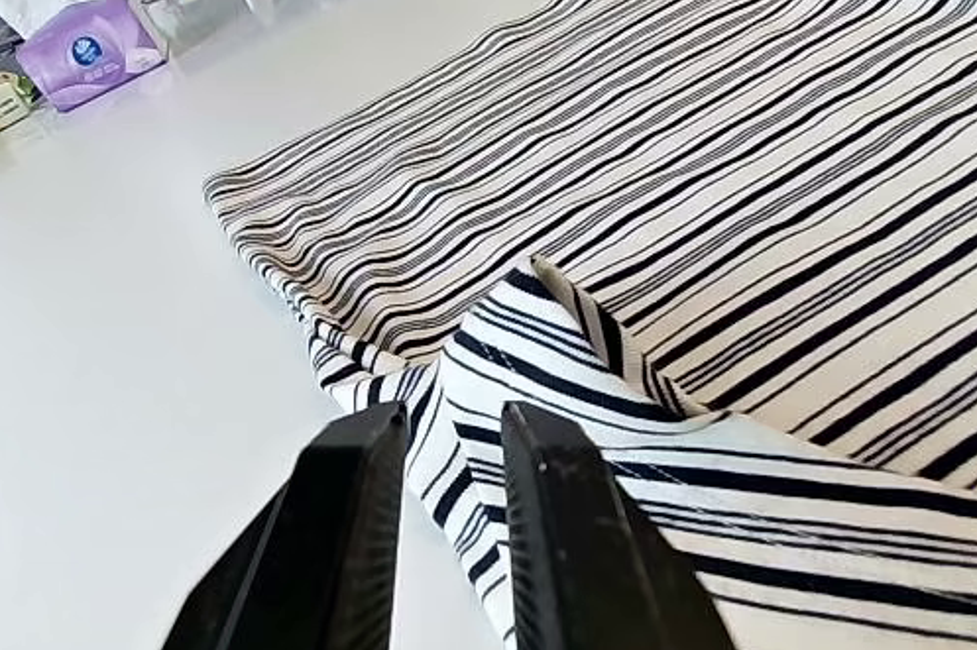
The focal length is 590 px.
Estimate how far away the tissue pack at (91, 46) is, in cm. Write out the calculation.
Physical span ~ 11.2 cm
Endpoints: (33, 78), (140, 21)
Span in pixels = sqrt((140 - 33)**2 + (78 - 21)**2) = 121 px
Depth = focal length * physical span / span in pixels = 590 * 11.2 / 121 = 54.6 cm
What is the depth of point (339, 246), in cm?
25.6
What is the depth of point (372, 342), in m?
0.21
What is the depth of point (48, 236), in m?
0.36
